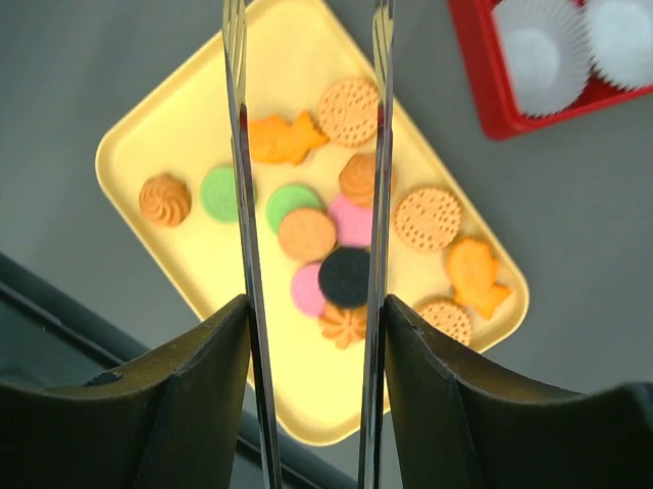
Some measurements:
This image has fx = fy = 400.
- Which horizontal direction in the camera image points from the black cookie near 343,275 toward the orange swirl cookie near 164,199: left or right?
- left
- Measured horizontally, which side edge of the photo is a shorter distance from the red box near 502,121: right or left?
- right
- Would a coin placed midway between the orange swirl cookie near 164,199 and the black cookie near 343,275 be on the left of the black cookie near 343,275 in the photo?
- yes
